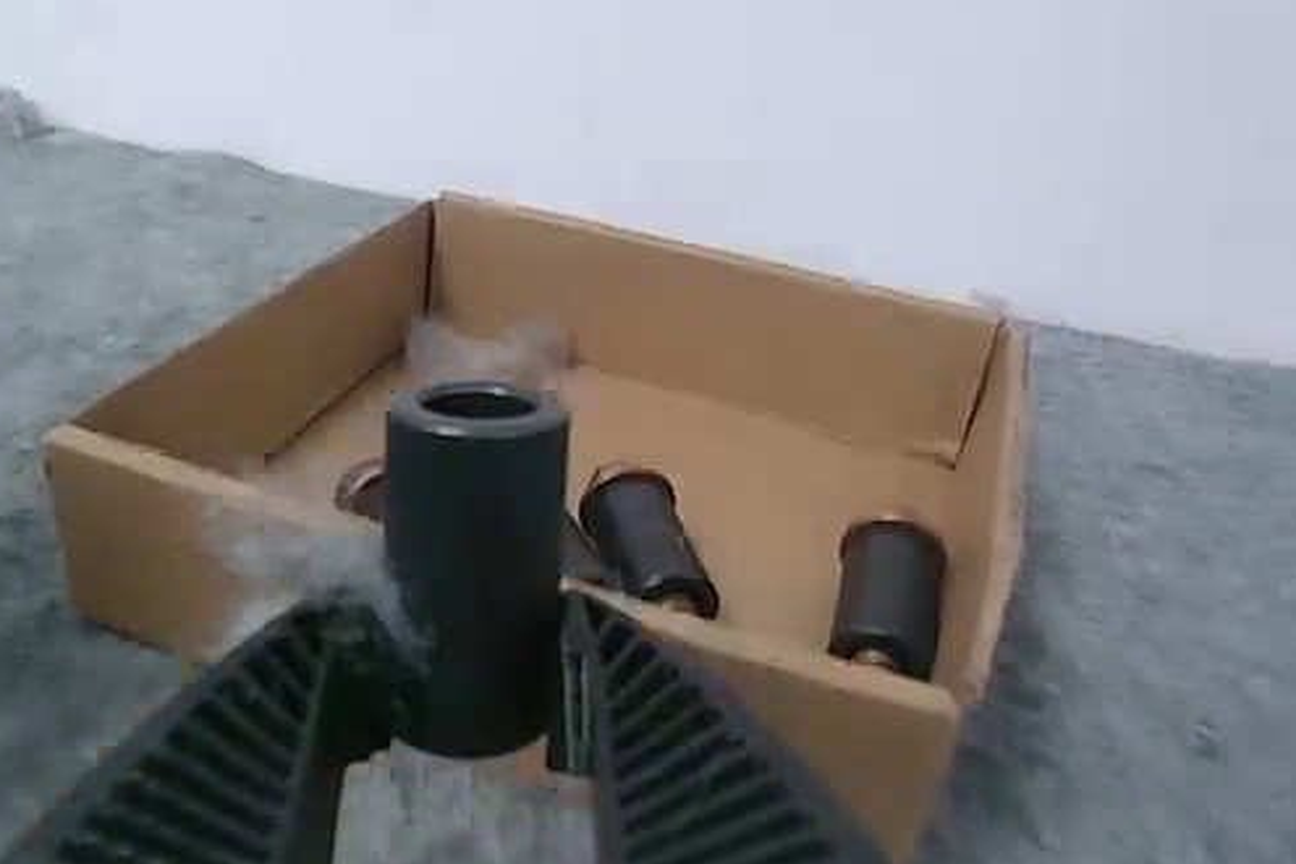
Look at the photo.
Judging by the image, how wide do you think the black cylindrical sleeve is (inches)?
0.7 inches
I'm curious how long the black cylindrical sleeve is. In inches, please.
1.5 inches
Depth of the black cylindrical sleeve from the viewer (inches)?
4.4 inches
